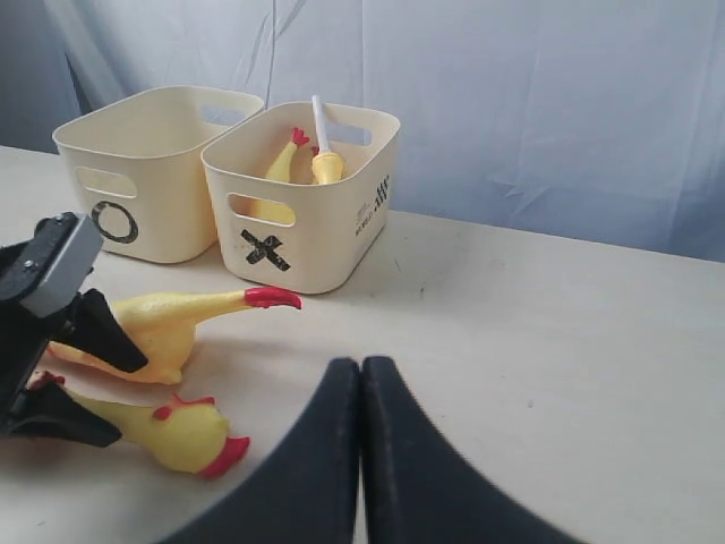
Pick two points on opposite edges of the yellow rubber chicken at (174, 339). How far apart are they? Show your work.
Real size ~ 8.3 cm
Edge pixels: (172, 293), (177, 382)
Size in pixels = sqrt((177 - 172)**2 + (382 - 293)**2) = 89 px
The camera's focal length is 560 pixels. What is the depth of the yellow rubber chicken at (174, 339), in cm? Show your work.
Depth = focal length * real size / size in pixels = 560 * 8.3 / 89 = 52.2 cm
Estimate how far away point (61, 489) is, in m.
0.43
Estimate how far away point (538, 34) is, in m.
0.75
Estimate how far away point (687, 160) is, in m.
0.77
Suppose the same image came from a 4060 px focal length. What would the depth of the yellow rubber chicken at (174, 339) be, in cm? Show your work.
Depth = focal length * real size / size in pixels = 4060 * 8.3 / 89 = 378.6 cm
